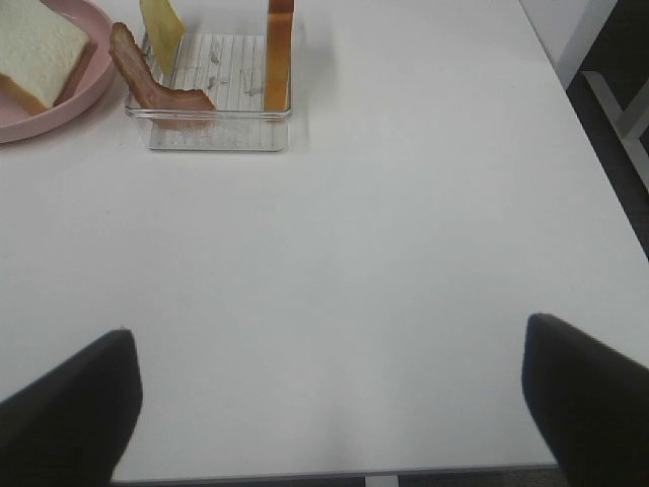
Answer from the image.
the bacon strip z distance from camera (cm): 43.1
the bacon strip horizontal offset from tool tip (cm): left: 13.8
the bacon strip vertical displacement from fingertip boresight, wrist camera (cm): up: 2.1
